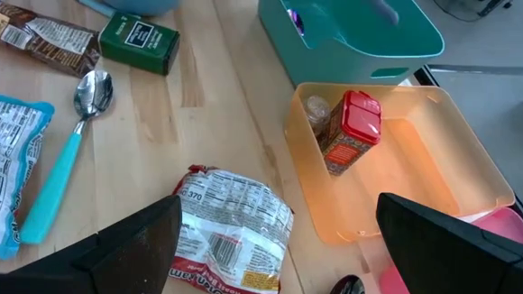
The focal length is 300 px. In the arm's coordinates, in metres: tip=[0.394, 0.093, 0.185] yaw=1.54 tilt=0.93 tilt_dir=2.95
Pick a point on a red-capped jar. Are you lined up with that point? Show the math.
Red-capped jar: at (347, 131)
Where the gripper would land if lowered straight down: (228, 284)
Gap right in the picture ≈ 0.111 m
Gap up in the picture ≈ 0.149 m
Picture right, in the arm's axes = (cos(yaw), sin(yaw)) = (cos(1.54), sin(1.54)) = (0.031, 1.000)
Picture up, in the arm's axes = (-sin(yaw), cos(yaw)) = (-1.000, 0.031)
Move = gap right * picture right + gap up * picture up = 0.111 * (0.031, 1.000) + 0.149 * (-1.000, 0.031) = (-0.146, 0.116) m
New position = tip + move = (0.394, 0.093) + (-0.146, 0.116) = (0.248, 0.209) m
Distance to move = sqrt((-0.146)^2 + 0.116^2) = 0.186 m
Lined up (within 0.02 m)? 0.186 >= 0.02, so no
